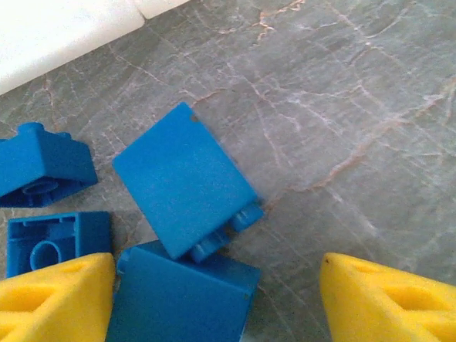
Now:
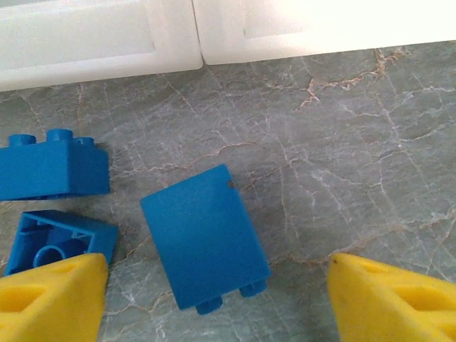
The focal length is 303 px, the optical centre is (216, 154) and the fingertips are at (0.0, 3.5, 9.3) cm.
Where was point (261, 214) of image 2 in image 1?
[249, 154]
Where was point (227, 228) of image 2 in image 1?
[201, 159]
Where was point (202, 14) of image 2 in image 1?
out of view
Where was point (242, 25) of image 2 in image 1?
out of view
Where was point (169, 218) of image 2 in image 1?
[142, 167]
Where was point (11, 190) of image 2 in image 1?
out of view
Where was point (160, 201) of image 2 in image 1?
[130, 154]
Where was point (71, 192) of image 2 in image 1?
[50, 176]
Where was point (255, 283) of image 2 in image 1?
[245, 209]
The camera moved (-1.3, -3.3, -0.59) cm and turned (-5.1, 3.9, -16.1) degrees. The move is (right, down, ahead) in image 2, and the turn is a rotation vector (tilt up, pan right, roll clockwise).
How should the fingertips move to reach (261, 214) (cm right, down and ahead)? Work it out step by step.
Match in image 1: (249, 154)
Lens distortion: small
Without the rotation = (249, 154) rotated by (5.1, -3.9, 16.1) degrees = (231, 134)
Shift in y = 134 - 214 = -80 px
Pixels from centre = 134 - 154 = -20 px
Depth = (focal length * move down - pixels from centre * move ahead) / shift = (303 * (-3.3) - (-20) * (-0.59)) / (-80) = (-999.9 - 11.8) / (-80) = -1011.7 / (-80) = 12.6 cm
Right of the camera = (x - centre x) * depth / focal length = (261 - 216) * 12.6 / 303 = 1.9 cm
Down from the camera = (y - centre y) * depth / focal length = (214 - 154) * 12.6 / 303 = 2.5 cm
From the fingertips = (right, down, depth) - fingertips = (1.9, 2.5, 12.6) - (0.0, 3.5, 9.3) = (1.9, -1.0, 3.3) cm
Would closing now pinch that exact spot? no
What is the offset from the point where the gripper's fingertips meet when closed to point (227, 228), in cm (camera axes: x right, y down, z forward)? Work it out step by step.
Match in image 1: (201, 159)
Lens distortion: small
Without the rotation = (201, 159) rotated by (5.1, -3.9, 16.1) degrees = (183, 125)
Shift in y = 125 - 228 = -103 px
Pixels from centre = 125 - 154 = -29 px
Depth = (focal length * move down - pixels from centre * move ahead) / shift = (303 * (-3.3) - (-29) * (-0.59)) / (-103) = (-999.9 - 17.11) / (-103) = -1017.01 / (-103) = 9.9 cm
Right of the camera = (x - centre x) * depth / focal length = (227 - 216) * 9.9 / 303 = 0.4 cm
Down from the camera = (y - centre y) * depth / focal length = (228 - 154) * 9.9 / 303 = 2.4 cm
From the fingertips = (right, down, depth) - fingertips = (0.4, 2.4, 9.9) - (0.0, 3.5, 9.3) = (0.4, -1.1, 0.6) cm
Would closing now pinch that exact spot? maybe
